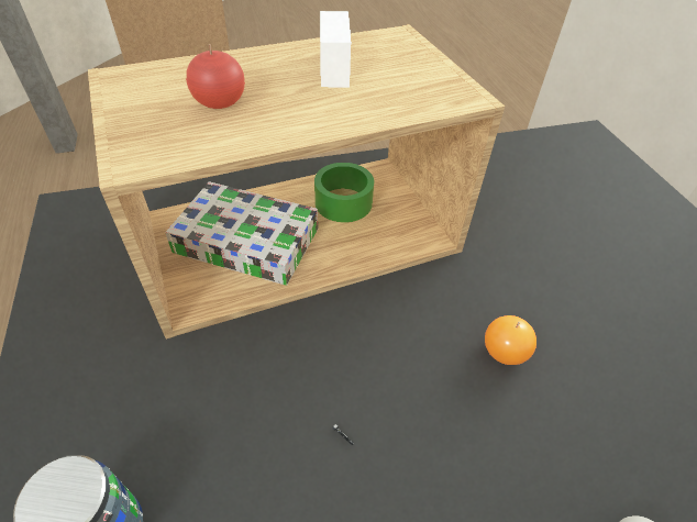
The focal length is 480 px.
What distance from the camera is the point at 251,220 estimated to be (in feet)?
2.369

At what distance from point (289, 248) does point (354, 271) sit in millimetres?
103

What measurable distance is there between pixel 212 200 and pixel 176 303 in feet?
0.574

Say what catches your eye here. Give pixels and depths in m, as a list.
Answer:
- box (244, 232): 0.704 m
- block (334, 48): 0.567 m

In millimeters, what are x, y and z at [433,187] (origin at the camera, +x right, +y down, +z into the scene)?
(136, -118, 776)

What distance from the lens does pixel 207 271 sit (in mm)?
709

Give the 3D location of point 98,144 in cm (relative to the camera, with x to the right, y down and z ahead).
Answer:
(-26.0, -12.1, 50.4)

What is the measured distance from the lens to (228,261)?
0.700 m

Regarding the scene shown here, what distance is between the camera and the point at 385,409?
1.925 feet

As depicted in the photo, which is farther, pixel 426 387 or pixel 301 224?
pixel 301 224

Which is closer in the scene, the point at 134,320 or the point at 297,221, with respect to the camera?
the point at 134,320

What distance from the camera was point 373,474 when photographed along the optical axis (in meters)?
0.535

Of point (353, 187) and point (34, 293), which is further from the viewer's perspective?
point (353, 187)

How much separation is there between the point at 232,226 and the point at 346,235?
17.8cm

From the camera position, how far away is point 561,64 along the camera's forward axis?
6.123 feet

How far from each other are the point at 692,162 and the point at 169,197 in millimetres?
1438

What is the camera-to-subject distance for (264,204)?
2.449ft

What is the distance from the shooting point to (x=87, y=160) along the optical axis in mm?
2404
